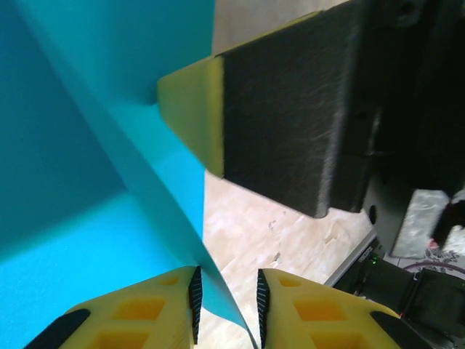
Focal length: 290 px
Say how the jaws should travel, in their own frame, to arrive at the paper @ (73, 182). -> Left: 55 millimetres, up: 26 millimetres, forward: 19 millimetres
